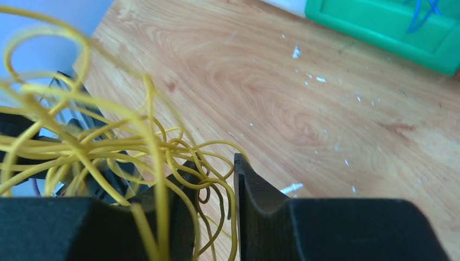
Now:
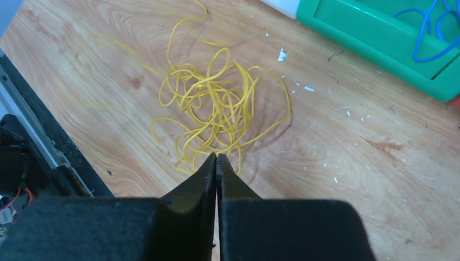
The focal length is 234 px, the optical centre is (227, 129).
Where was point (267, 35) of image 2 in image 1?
[283, 36]
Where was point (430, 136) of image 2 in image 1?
[445, 114]
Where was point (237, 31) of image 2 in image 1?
[257, 36]
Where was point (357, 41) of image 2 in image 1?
[359, 27]
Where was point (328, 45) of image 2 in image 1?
[339, 39]
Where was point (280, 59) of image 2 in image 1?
[294, 56]
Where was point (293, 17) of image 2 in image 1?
[303, 15]
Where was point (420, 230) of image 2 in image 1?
[437, 210]
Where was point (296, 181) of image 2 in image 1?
[307, 165]
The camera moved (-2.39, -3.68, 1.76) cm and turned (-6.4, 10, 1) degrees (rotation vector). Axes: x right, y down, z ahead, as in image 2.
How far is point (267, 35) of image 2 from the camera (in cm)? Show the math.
In image 1: (283, 36)
Lens distortion: small
With the camera's turn undone = (283, 36) rotated by (6.4, -10, -1) degrees = (241, 6)
Parallax in y = 6 - 35 = -29 px
Pixels from centre = 6 - 129 = -123 px
Depth = (focal length * move down - pixels from centre * move ahead) / parallax = (234 * (-3.68) - (-123) * 1.76) / (-29) = (-861.12 - (-216.48)) / (-29) = -644.64 / (-29) = 22.2 cm
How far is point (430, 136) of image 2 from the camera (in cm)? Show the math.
In image 1: (445, 114)
Lens distortion: small
With the camera's turn undone = (445, 114) rotated by (6.4, -10, -1) degrees = (381, 88)
Parallax in x = 381 - 430 = -49 px
Pixels from centre = 381 - 227 = 154 px
Depth = (focal length * move right - pixels from centre * move ahead) / parallax = (234 * (-2.39) - 154 * 1.76) / (-49) = (-559.26 - 271.04) / (-49) = -830.3 / (-49) = 16.9 cm
